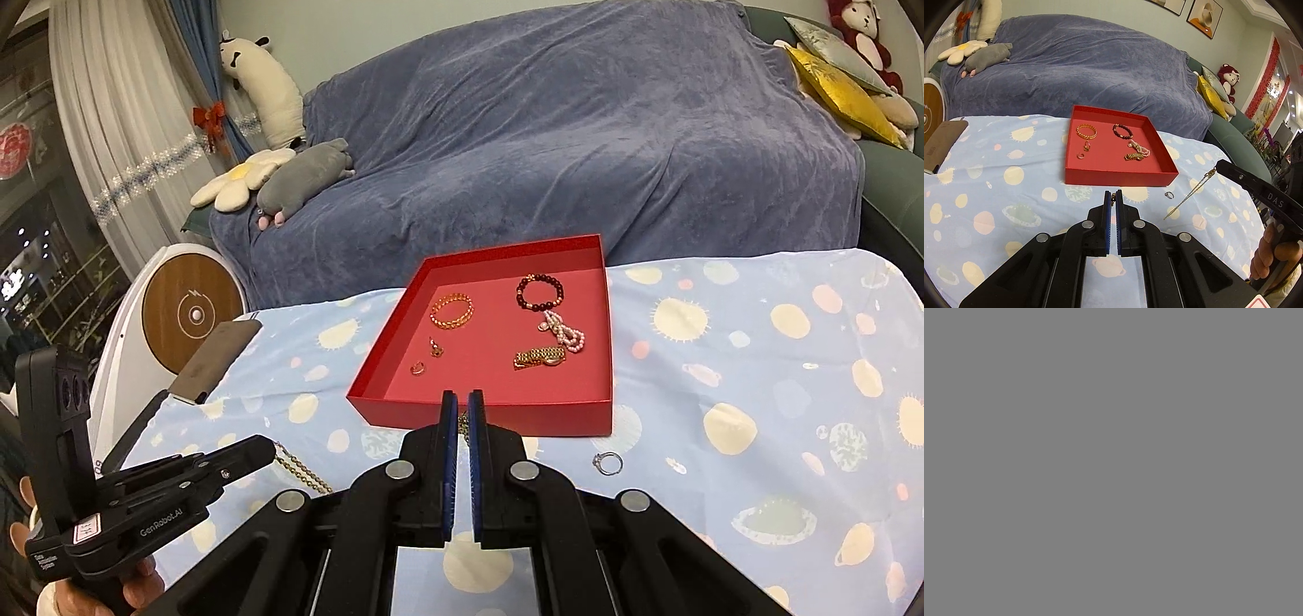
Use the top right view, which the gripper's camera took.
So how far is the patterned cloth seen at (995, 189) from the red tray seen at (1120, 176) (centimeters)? around 24.7 cm
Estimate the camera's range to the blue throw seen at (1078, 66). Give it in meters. around 0.887 m
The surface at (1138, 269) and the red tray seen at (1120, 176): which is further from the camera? the red tray seen at (1120, 176)
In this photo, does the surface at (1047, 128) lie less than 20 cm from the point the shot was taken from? no
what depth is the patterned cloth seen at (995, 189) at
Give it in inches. around 8.0 in
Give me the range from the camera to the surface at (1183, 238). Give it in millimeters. around 64 mm
